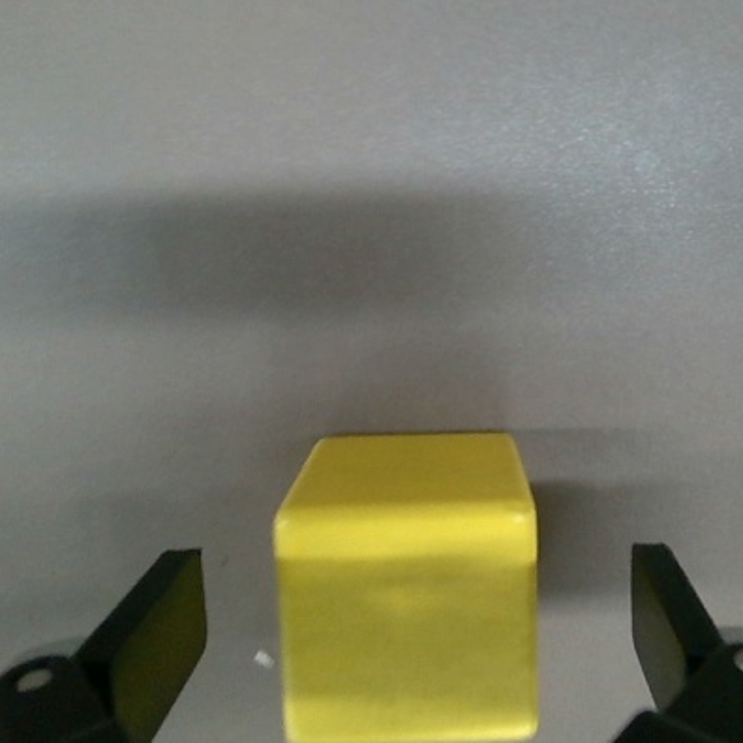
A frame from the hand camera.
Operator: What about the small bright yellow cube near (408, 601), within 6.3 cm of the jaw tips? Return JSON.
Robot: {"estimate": true}
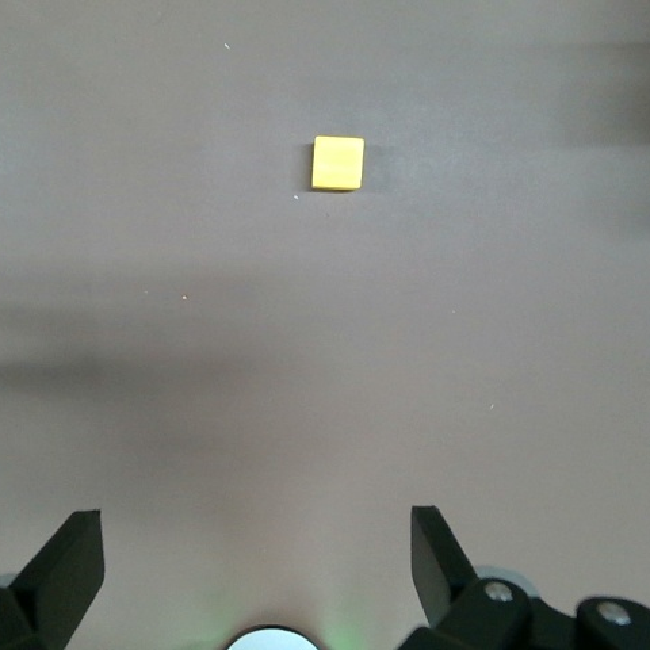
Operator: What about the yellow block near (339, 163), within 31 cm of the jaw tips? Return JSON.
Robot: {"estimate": false}
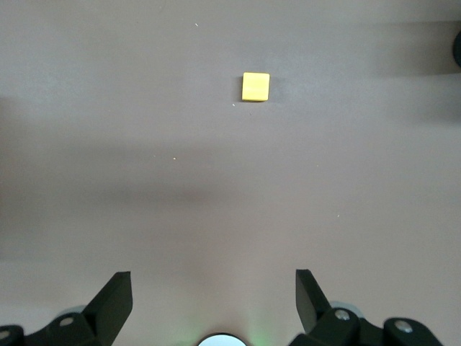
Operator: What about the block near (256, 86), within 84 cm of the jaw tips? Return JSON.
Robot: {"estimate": true}
